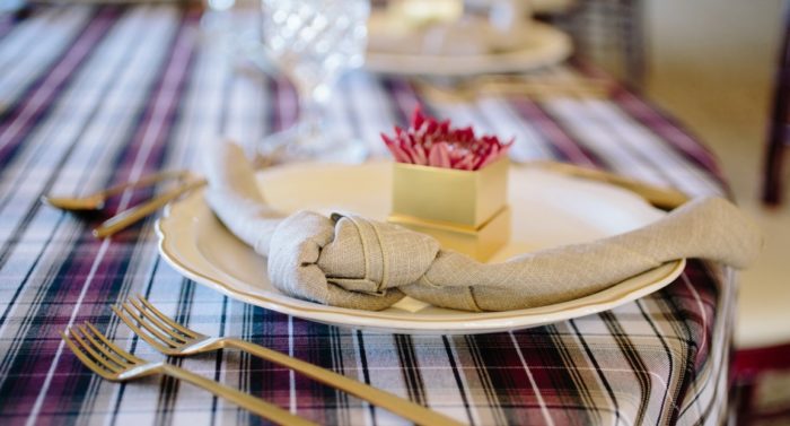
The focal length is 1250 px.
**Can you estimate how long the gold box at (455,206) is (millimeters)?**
63 millimetres

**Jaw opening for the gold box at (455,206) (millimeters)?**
41 millimetres

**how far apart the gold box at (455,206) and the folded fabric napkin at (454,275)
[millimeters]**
81 millimetres

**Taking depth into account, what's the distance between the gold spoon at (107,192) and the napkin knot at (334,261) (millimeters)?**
231 millimetres

